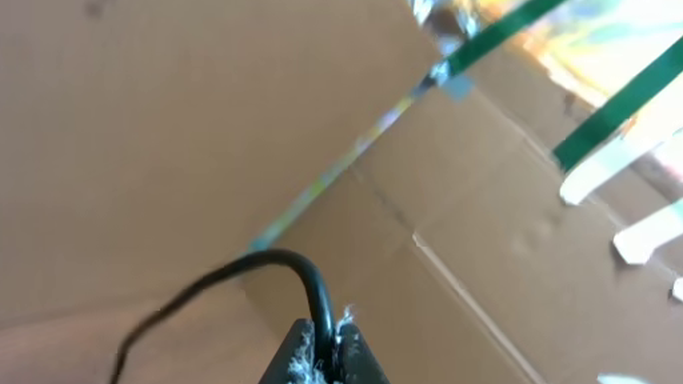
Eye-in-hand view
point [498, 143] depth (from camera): 88.0cm
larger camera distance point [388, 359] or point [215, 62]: point [388, 359]
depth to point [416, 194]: 94.2cm
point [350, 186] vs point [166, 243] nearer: point [166, 243]
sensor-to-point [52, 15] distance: 35.0cm
